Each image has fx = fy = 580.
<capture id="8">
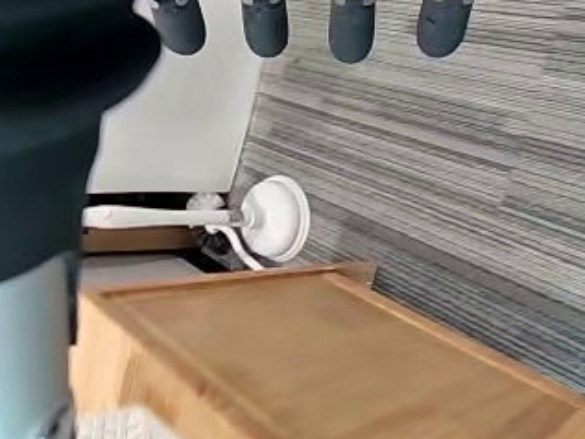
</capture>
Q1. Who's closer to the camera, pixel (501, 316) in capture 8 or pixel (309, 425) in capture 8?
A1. pixel (309, 425) in capture 8

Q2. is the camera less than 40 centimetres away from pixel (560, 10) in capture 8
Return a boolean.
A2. false

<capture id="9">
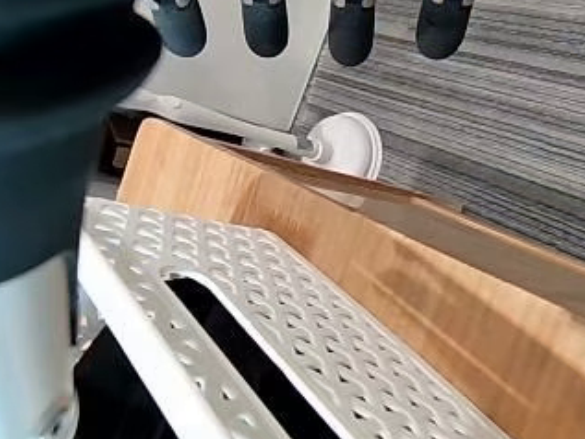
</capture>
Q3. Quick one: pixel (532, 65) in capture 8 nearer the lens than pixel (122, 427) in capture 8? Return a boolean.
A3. false

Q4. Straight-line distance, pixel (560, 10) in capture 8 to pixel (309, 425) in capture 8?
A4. ~51.7 centimetres

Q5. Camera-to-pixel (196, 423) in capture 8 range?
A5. ~37.7 centimetres

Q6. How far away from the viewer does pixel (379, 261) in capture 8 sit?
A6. ~77.2 centimetres

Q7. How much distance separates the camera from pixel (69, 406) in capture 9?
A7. ~8.5 centimetres

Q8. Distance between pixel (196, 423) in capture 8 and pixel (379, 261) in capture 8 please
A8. ~43.8 centimetres

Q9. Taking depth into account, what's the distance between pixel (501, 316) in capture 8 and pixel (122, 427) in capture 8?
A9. ~44.1 centimetres

